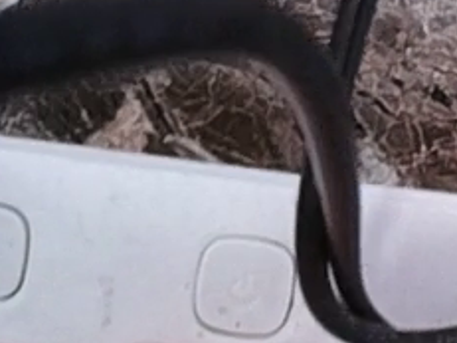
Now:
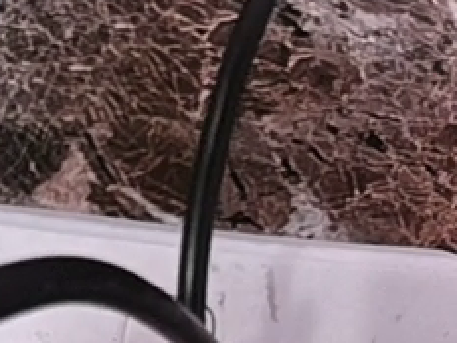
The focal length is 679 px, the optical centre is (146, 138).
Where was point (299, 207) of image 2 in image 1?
[366, 161]
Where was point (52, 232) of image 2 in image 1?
[118, 164]
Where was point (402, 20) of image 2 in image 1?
out of view
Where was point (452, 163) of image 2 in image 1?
out of view
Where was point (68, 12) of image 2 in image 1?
out of view
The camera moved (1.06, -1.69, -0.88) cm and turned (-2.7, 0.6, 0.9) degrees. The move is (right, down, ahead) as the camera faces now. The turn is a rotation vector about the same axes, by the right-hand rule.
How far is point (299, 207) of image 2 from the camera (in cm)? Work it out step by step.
Match in image 1: (366, 161)
Lens distortion: too large to triangulate
Estimated depth ≈ 14.3 cm
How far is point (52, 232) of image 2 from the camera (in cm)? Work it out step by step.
Match in image 1: (118, 164)
Lens distortion: small
Without the rotation = (118, 164) rotated by (2.7, -0.6, -0.9) degrees = (111, 132)
Disparity in y = 132 - 232 = -100 px
Pixels from centre = 132 - 138 = -6 px
Depth = (focal length * move down - pixels from centre * move ahead) / disparity = (679 * (-1.69) - (-6) * (-0.88)) / (-100) = (-1147.51 - 5.28) / (-100) = -1152.79 / (-100) = 11.5 cm
